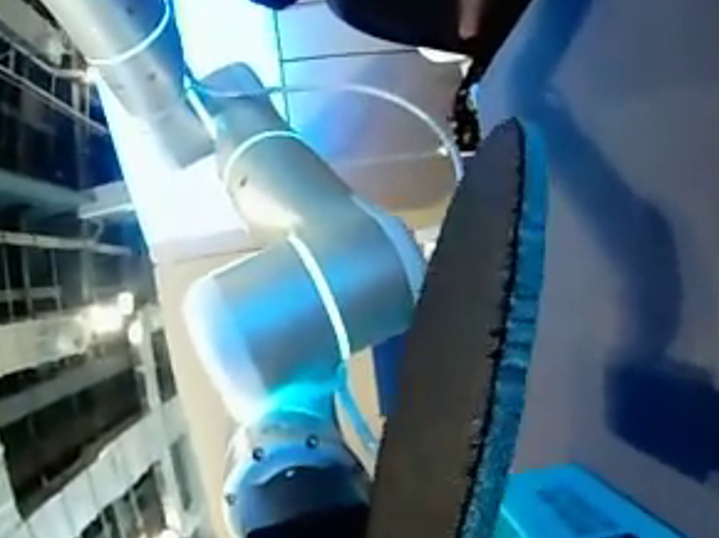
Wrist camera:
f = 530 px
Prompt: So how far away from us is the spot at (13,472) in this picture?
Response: Around 3930 millimetres.

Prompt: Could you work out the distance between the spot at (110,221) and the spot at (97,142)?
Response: Roughly 1047 millimetres in a straight line.

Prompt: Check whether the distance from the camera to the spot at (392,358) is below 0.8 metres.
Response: No.

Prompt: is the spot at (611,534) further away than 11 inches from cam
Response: Yes.

